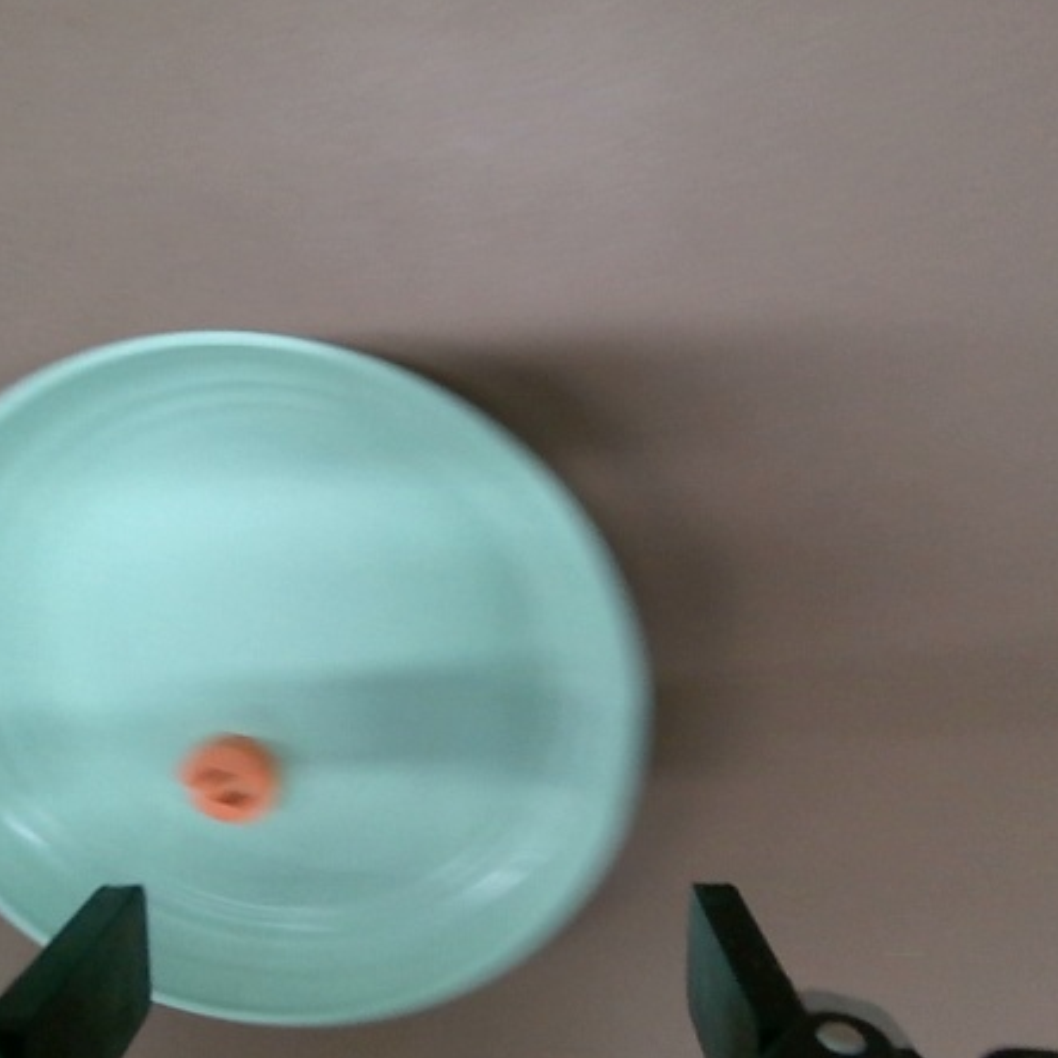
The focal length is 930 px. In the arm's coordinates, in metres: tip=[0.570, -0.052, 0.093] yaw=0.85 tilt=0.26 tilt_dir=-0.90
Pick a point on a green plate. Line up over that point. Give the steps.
Green plate: at (198, 534)
Going straight down, the gripper lands at: (457, 660)
Offset right in the picture ≈ -0.068 m
Offset up in the picture ≈ 0.037 m
Picture right, in the arm's axes = (cos(yaw), sin(yaw)) = (cos(0.85), sin(0.85)) = (0.660, 0.751)
Picture up, in the arm's axes = (-sin(yaw), cos(yaw)) = (-0.751, 0.660)
Move = offset right * picture right + offset up * picture up = -0.068 * (0.660, 0.751) + 0.037 * (-0.751, 0.660) = (-0.073, -0.027) m
New position = tip + move = (0.570, -0.052) + (-0.073, -0.027) = (0.497, -0.079) m
Length of the move = sqrt((-0.073)^2 + (-0.027)^2) = 0.078 m
Lined up before moving (within 0.02 m)? 0.078 >= 0.02, so no
